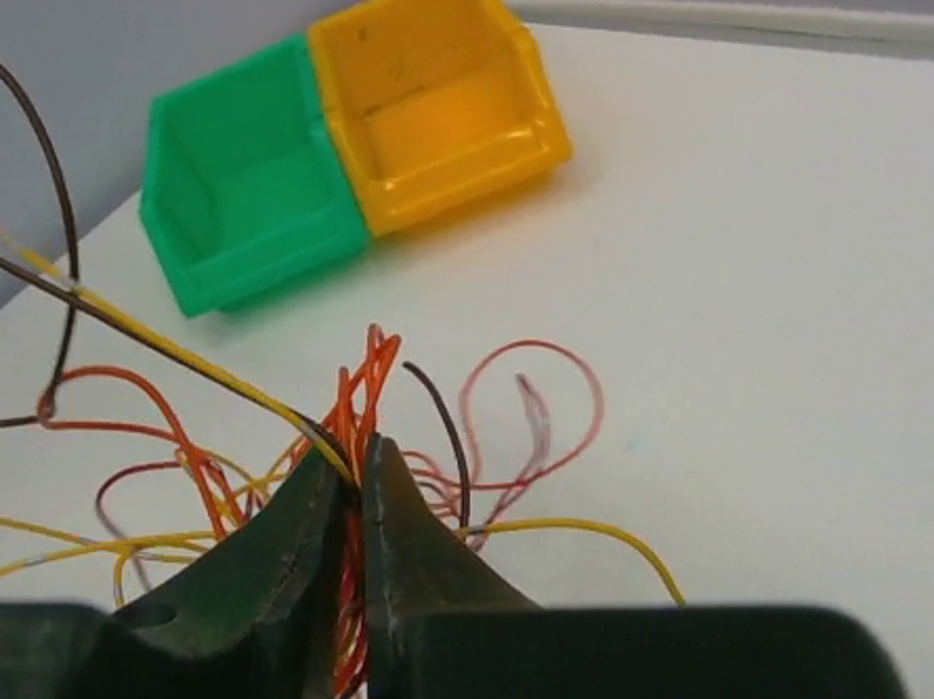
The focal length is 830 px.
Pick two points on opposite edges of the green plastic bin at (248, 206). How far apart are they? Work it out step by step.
Physical span ≈ 11.6 cm
Edges: (144, 221), (329, 143)
Span in the image = √((329 - 144)² + (221 - 143)²) = 201 px
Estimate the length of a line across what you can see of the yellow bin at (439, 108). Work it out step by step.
Physical span ≈ 12.0 cm
Edges: (332, 138), (537, 52)
Span in the image = √((537 - 332)² + (138 - 52)²) = 222 px
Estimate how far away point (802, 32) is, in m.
0.511
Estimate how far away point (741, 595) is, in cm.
29.7
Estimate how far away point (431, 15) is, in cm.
55.7
